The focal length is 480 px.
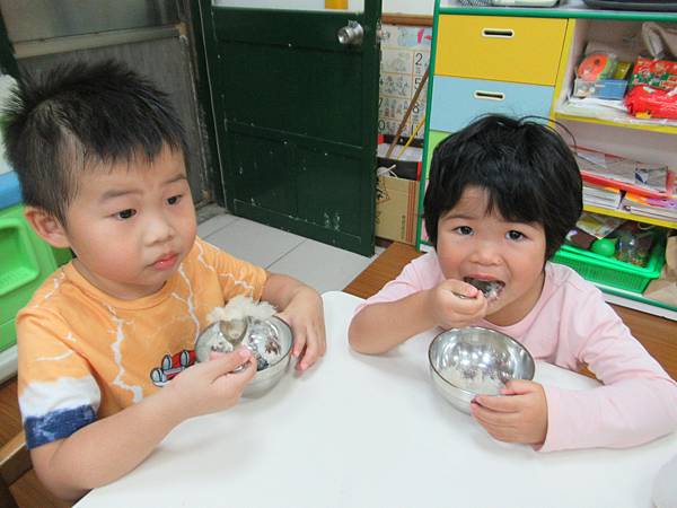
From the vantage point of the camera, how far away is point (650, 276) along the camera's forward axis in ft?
6.52

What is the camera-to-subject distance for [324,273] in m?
2.35

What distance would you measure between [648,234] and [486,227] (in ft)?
5.78

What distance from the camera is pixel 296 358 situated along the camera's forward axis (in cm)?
75

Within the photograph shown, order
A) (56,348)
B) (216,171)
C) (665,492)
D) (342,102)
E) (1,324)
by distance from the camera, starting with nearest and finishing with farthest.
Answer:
(665,492) < (56,348) < (1,324) < (342,102) < (216,171)

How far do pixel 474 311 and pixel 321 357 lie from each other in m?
0.25

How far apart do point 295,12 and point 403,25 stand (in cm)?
54

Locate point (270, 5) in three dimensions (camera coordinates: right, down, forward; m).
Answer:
(-0.35, -1.28, 2.50)

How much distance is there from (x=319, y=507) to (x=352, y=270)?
1854 millimetres

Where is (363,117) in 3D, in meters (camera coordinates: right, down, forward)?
(0.11, -0.61, 2.18)

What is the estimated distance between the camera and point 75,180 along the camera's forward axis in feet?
2.16

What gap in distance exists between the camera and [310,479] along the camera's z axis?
570 millimetres

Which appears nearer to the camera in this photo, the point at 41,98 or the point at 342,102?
the point at 41,98

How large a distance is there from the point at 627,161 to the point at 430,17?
1.09 metres

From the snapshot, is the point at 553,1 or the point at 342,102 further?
the point at 342,102

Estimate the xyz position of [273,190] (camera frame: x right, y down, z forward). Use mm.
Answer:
(-360, -353, 2688)

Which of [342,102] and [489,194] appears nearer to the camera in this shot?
[489,194]

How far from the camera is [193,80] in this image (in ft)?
9.04

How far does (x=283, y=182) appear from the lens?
262 centimetres

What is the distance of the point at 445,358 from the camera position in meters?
0.74

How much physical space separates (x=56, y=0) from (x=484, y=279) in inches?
87.6

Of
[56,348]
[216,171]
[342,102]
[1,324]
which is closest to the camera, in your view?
[56,348]

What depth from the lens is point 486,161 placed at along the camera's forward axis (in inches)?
30.0
